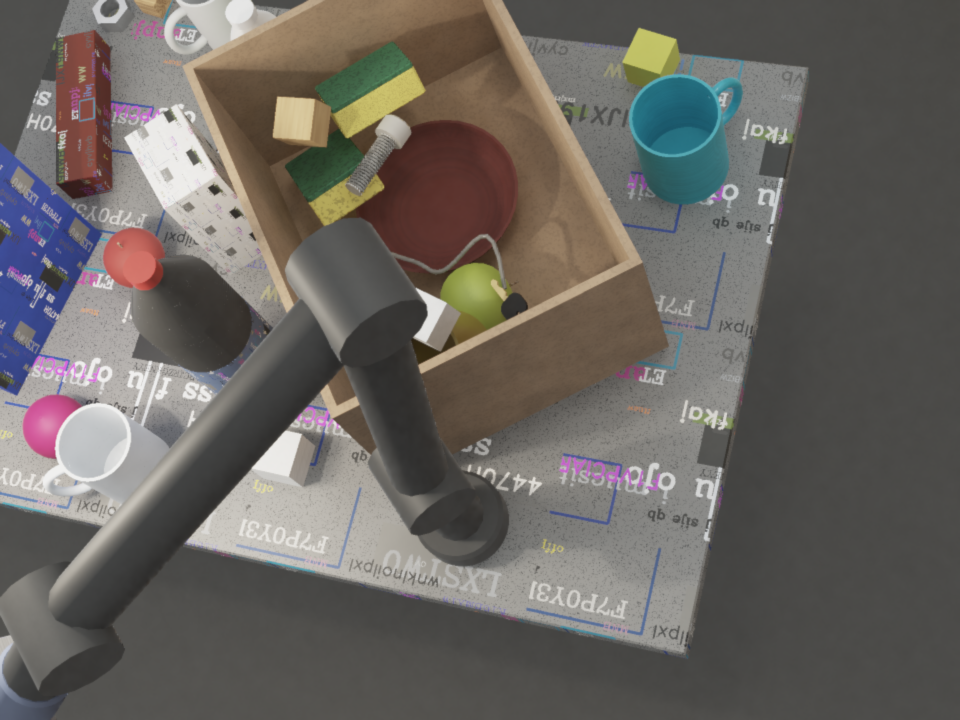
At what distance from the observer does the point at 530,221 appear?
161.1 centimetres

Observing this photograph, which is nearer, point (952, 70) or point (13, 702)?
point (13, 702)

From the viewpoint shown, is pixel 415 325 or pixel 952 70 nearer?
pixel 415 325

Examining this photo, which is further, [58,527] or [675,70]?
[58,527]

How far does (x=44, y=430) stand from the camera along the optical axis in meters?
1.59

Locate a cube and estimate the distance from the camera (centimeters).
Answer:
(301, 121), 148.9 centimeters

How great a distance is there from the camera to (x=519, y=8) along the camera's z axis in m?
2.56

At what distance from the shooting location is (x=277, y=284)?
1.41 m

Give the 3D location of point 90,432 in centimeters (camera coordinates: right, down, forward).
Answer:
(-39.4, 7.3, 157.9)

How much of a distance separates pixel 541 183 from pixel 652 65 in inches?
6.49

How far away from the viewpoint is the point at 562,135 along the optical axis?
4.619 ft

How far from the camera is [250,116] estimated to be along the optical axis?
1606mm

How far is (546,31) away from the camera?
2539mm

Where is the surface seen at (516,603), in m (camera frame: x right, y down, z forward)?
(0.035, 0.232, 1.489)

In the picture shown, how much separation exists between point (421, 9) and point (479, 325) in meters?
0.33

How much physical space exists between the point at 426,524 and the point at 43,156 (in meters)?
0.72

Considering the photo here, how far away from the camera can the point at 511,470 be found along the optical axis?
1.53 m

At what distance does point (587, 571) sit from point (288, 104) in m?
0.53
